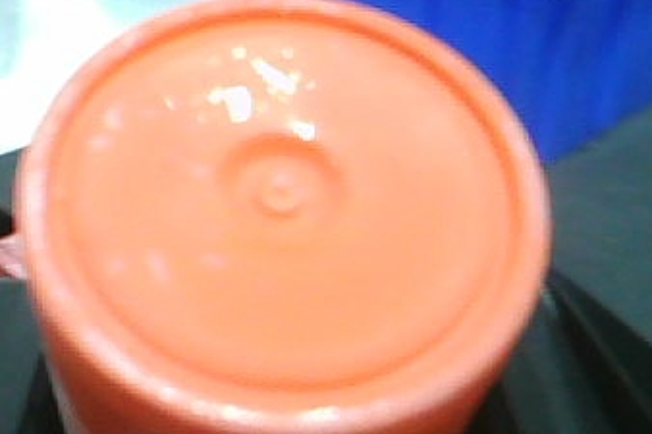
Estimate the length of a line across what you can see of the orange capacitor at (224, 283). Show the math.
Real span ≈ 4.4 cm
Edge pixels: (17, 206), (490, 383)
Apparent span = sqrt((490 - 17)^2 + (383 - 206)^2) = 505 px
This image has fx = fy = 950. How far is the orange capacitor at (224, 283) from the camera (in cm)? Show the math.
Distance from the camera = focal length * real span / apparent span = 950 * 4.4 / 505 = 8.3 cm
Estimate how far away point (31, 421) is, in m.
0.085
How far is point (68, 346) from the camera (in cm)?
8.1
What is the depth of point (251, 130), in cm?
8.5
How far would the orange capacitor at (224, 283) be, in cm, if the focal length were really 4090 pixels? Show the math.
Distance from the camera = focal length * real span / apparent span = 4090 * 4.4 / 505 = 35.6 cm
